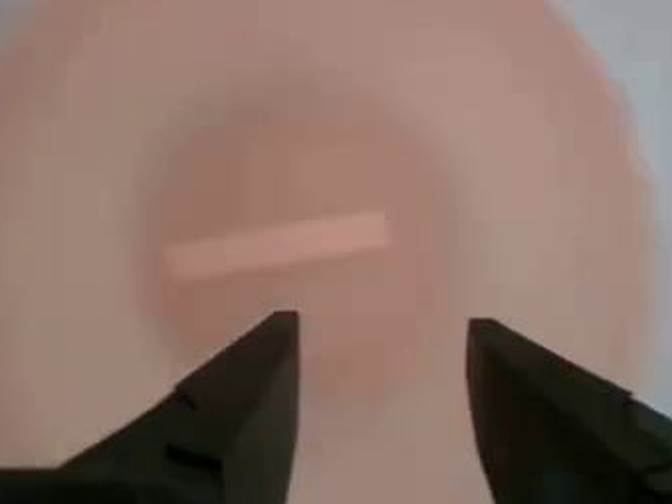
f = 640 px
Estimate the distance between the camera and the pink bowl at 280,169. Approximately 8.0 inches
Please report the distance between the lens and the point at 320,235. Approximately 8.0 inches
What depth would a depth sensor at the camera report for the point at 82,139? Approximately 7.6 inches
